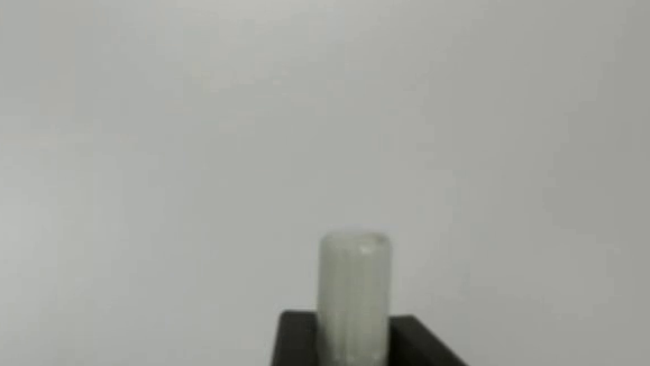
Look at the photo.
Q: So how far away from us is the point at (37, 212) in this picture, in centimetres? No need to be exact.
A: 36cm.
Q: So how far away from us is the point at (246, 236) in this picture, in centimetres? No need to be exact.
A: 40cm.
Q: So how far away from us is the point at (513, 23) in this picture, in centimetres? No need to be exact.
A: 51cm.
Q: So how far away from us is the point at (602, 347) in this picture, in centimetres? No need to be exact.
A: 46cm.
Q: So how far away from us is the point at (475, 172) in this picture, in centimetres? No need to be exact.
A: 47cm.
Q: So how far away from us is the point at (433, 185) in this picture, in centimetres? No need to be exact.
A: 45cm.
